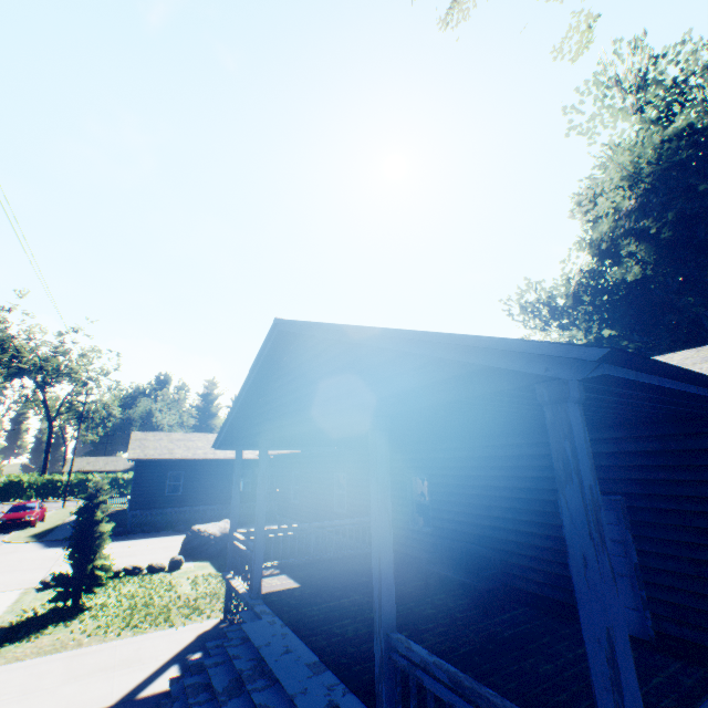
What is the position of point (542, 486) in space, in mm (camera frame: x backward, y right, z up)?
(-7672, 4088, -2865)

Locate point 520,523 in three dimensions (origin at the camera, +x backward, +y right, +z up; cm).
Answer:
(-798, 375, -383)

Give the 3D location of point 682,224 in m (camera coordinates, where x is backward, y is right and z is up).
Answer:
(-18.23, 16.90, 6.70)

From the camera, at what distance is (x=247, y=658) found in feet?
19.0

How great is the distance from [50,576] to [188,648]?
8.07 meters

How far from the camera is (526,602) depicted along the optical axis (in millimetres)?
7609

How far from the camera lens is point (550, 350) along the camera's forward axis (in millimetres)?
2154

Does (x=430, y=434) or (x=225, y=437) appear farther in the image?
(x=225, y=437)

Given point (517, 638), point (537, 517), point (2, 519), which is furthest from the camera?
point (2, 519)

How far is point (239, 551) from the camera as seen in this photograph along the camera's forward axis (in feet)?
31.3

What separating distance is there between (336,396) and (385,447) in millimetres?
1380

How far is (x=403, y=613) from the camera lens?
7.16m

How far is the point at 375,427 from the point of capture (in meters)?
4.65

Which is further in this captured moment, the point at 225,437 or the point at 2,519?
the point at 2,519

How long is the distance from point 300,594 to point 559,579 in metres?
5.62

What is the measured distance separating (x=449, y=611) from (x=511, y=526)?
2311mm

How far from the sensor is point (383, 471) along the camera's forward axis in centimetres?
455

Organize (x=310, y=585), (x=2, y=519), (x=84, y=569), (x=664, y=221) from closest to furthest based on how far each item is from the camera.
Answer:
(x=310, y=585) < (x=84, y=569) < (x=664, y=221) < (x=2, y=519)

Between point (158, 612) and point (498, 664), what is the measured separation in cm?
925

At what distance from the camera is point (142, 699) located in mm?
6242

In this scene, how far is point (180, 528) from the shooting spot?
2191cm

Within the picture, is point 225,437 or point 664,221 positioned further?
point 664,221

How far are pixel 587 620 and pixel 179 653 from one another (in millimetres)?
9043
